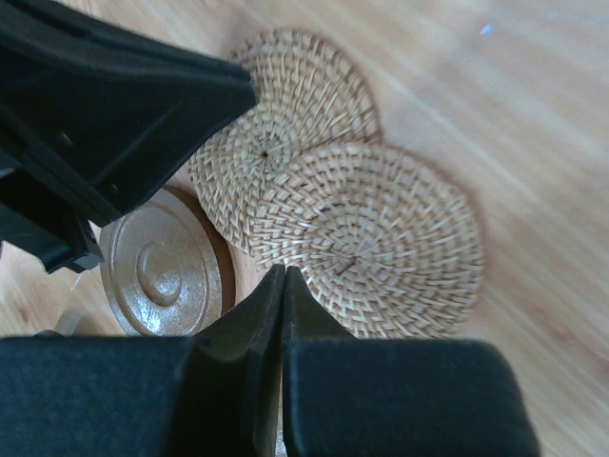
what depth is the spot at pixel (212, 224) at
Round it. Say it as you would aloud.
twenty-one centimetres
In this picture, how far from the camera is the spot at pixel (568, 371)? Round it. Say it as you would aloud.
thirteen centimetres
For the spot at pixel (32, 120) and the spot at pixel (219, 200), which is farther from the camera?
the spot at pixel (219, 200)
